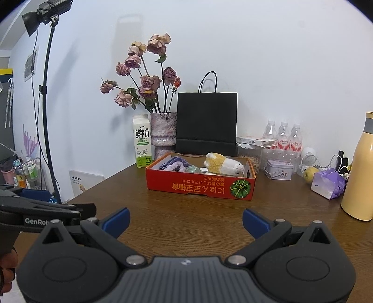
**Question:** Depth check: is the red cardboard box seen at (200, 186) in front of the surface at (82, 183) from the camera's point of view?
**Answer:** yep

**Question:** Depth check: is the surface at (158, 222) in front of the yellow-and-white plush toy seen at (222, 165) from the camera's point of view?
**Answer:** yep

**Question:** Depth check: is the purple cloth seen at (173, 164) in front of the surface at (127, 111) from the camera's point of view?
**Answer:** yep

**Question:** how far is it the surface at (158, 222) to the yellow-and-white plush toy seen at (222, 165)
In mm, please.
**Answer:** 250 mm

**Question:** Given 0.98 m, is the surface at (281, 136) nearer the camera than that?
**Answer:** yep

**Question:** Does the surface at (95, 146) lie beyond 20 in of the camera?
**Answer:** yep

